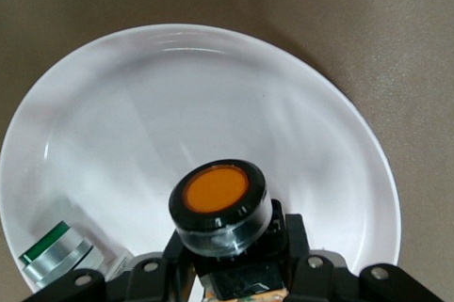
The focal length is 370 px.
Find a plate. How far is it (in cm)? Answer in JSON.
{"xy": [148, 103], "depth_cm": 16.8}
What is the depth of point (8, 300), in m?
0.211
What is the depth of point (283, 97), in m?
0.160
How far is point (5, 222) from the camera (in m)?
0.171
